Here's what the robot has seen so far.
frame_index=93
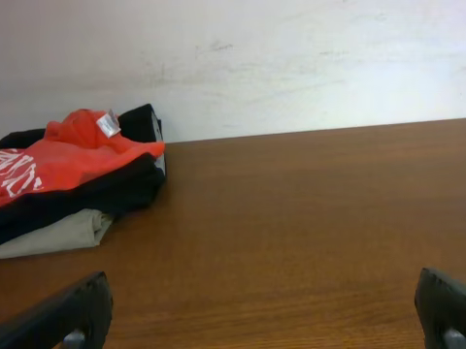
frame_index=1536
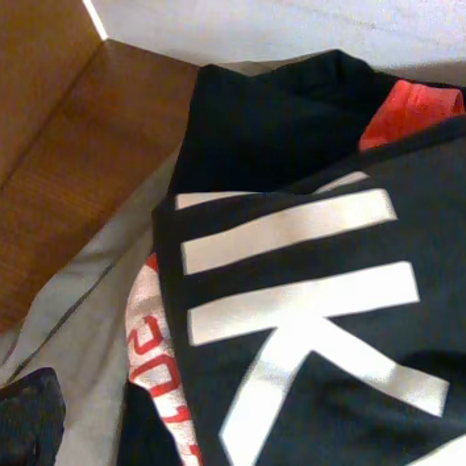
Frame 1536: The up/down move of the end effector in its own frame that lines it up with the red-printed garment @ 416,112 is 3.2 centimeters up.
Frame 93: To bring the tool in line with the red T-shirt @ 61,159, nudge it left.
